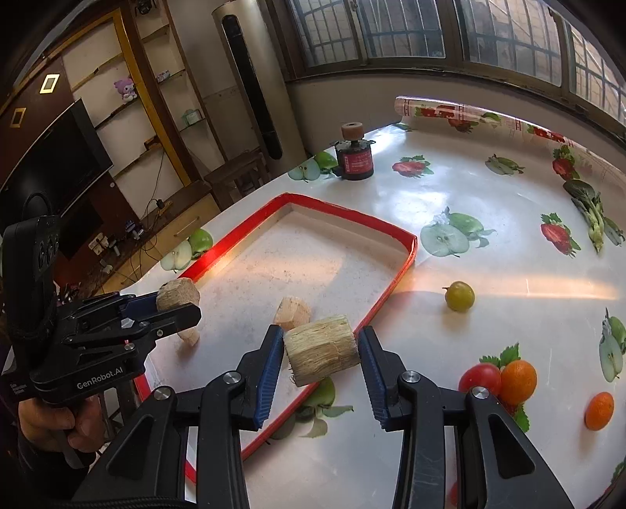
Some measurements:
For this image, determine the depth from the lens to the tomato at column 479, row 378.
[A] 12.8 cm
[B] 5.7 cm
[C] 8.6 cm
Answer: [A]
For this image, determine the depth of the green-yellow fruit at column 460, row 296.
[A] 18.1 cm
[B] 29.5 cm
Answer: [A]
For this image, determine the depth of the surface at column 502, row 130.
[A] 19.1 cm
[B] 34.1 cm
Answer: [B]
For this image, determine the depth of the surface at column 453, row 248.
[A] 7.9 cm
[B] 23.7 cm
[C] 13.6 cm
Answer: [B]
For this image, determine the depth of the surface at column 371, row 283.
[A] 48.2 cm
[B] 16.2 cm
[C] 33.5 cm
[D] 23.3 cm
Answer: [D]
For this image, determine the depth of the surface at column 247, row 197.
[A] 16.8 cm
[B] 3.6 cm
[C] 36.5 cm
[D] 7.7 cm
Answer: [C]
